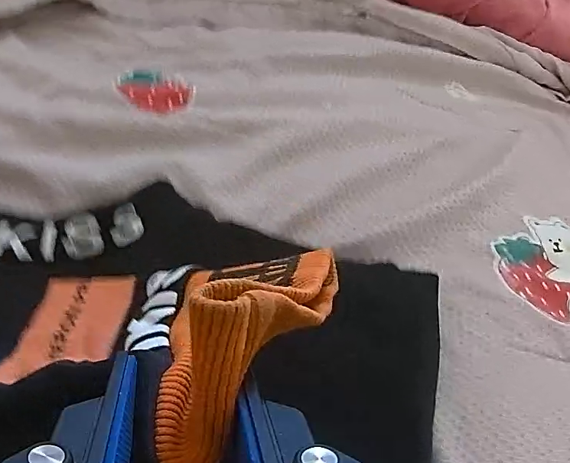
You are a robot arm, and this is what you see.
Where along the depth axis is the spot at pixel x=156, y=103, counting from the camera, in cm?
Approx. 30cm
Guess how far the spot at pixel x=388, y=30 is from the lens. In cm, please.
Approx. 42cm
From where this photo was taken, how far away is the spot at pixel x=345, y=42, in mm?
Approx. 398mm
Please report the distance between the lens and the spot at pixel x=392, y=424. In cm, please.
Approx. 18cm
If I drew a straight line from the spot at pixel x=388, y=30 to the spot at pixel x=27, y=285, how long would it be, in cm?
Approx. 39cm
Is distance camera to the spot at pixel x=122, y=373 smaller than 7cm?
No
